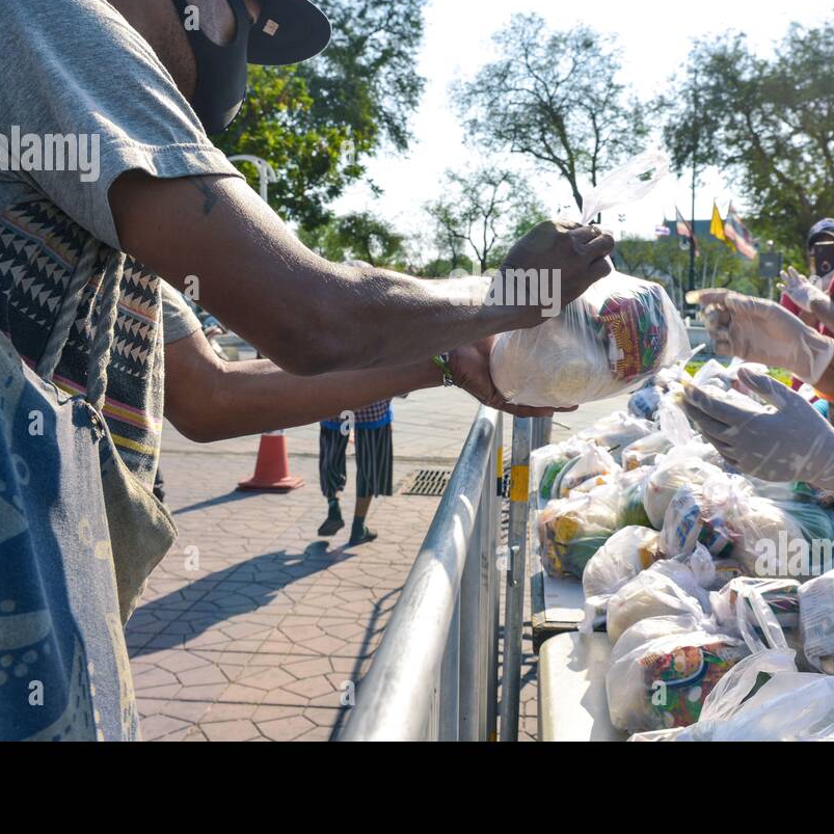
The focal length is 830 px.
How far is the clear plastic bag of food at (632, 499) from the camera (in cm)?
331.2
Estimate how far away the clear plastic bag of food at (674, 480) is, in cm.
309.4
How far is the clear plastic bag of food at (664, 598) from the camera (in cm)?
242.2
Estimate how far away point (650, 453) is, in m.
4.055
